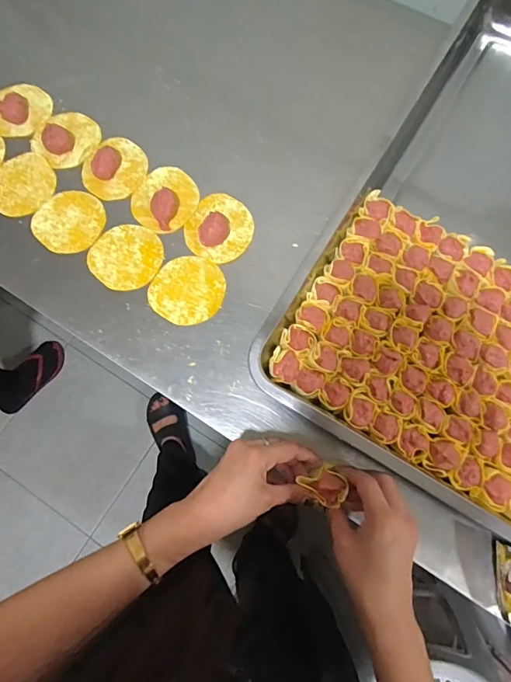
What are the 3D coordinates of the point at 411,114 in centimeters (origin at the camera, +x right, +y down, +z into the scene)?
(18.1, -26.3, 50.6)

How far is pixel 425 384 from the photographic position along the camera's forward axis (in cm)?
44.0

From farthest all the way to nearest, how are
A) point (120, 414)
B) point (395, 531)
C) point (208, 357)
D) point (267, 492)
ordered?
point (120, 414), point (208, 357), point (267, 492), point (395, 531)

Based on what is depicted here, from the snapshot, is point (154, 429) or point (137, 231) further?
point (154, 429)

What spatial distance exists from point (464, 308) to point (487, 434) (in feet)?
0.424

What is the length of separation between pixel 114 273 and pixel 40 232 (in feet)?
0.352

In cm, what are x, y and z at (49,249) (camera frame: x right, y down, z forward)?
(-24.8, -11.0, 52.5)

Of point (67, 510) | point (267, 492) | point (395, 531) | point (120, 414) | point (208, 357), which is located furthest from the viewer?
point (120, 414)

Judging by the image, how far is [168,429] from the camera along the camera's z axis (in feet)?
3.879

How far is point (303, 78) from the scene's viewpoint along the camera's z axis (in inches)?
23.08

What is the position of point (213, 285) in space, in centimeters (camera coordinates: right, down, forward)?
(-4.9, -6.4, 50.5)

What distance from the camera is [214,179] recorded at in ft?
1.765

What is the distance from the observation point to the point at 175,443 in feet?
3.853

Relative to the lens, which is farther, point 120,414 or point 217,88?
point 120,414

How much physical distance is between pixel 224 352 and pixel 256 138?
0.925ft

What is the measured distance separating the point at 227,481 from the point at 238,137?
41.9cm

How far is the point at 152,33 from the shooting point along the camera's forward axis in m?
0.622

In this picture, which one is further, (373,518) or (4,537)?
(4,537)

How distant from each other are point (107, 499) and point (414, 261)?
1.050m

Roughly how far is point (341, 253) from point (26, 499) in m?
1.156

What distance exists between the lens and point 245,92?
576 millimetres

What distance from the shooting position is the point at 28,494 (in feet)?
3.974

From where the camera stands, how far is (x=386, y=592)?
0.342 m
